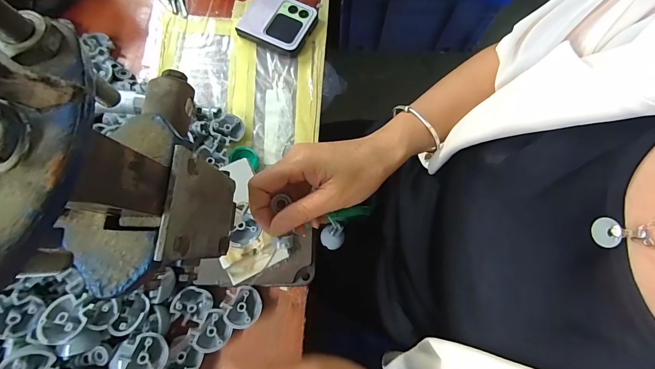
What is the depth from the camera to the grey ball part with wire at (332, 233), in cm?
33.2
